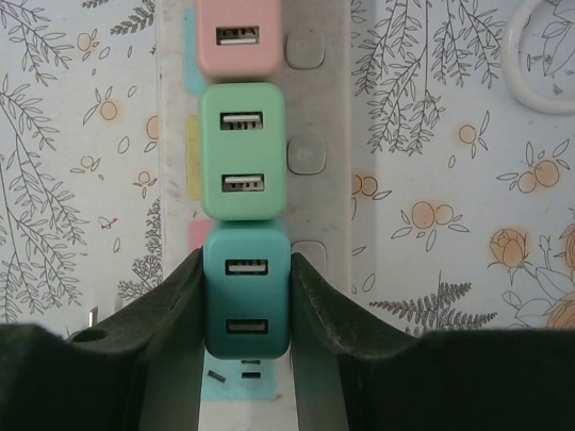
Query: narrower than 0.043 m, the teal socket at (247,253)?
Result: yes
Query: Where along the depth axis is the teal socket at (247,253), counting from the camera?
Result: 12.1 cm
